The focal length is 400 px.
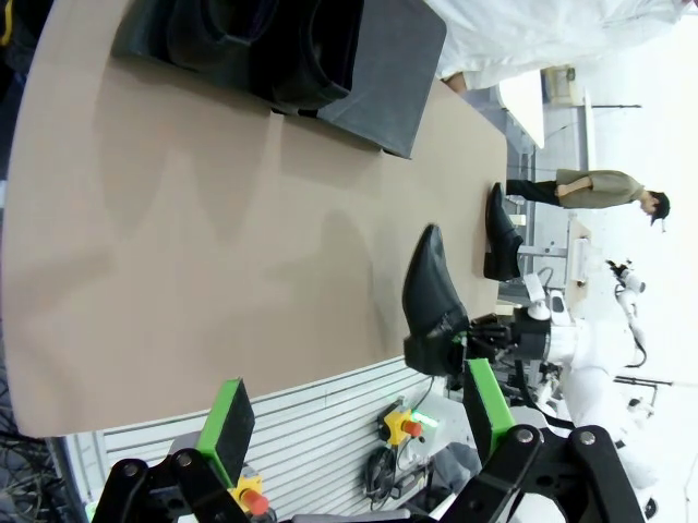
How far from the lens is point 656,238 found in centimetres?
314.8

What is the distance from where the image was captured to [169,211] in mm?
396

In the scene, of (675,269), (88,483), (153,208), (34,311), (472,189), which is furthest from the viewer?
(675,269)

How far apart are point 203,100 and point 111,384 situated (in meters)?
0.33

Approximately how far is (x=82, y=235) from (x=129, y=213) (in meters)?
0.06

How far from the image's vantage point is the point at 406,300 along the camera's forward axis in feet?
2.04

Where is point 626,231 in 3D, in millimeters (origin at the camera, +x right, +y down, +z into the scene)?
(2849, -377, 3378)

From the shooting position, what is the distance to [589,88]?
361.6cm

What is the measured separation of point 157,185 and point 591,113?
4.18m

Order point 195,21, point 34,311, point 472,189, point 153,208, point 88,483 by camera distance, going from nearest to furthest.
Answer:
point 195,21 → point 34,311 → point 153,208 → point 88,483 → point 472,189

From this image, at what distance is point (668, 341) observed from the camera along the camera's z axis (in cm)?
295.9

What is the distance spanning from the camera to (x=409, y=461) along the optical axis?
1.09 meters

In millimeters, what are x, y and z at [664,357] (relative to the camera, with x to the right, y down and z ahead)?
(3120, 891, 2969)

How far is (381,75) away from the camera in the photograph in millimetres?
510

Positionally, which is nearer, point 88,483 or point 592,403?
point 88,483

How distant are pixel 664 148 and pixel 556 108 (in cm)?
135.2

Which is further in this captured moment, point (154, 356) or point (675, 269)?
point (675, 269)

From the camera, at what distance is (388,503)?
104.1 centimetres

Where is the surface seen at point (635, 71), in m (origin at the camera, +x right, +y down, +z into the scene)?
(3.204, -2.210, 3.215)

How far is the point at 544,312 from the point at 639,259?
3714 mm

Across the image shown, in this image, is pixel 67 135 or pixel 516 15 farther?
pixel 516 15

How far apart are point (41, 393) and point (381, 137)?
540 mm

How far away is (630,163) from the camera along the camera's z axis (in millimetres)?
3323
